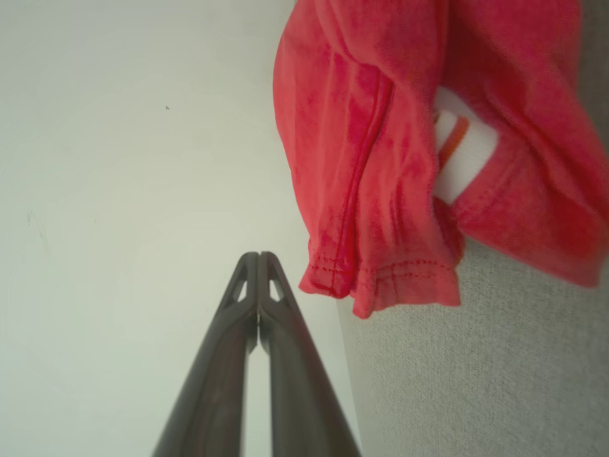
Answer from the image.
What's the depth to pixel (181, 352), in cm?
62.8
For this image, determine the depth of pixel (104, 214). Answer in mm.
523
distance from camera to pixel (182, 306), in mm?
600
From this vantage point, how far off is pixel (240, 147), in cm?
53.8
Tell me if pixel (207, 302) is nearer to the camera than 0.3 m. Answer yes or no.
no
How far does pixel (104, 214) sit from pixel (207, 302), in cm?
25.3
